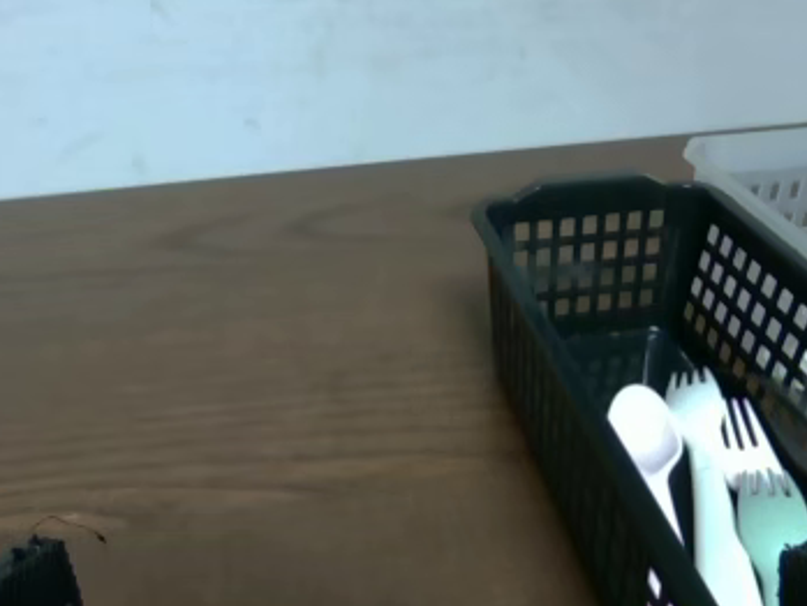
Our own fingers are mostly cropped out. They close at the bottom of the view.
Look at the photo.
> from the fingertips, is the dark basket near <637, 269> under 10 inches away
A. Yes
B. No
B
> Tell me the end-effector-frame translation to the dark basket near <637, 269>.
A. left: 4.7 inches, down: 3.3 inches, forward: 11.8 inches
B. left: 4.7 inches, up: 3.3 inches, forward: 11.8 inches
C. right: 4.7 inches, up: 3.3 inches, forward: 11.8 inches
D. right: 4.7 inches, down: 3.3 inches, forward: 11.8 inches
D
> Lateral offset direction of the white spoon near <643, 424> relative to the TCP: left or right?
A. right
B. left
A
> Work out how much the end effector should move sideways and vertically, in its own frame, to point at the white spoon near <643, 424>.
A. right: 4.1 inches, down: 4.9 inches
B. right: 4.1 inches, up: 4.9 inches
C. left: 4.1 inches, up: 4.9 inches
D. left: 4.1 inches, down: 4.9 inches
A
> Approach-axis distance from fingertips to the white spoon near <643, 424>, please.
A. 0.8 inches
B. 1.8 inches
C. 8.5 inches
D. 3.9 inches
C
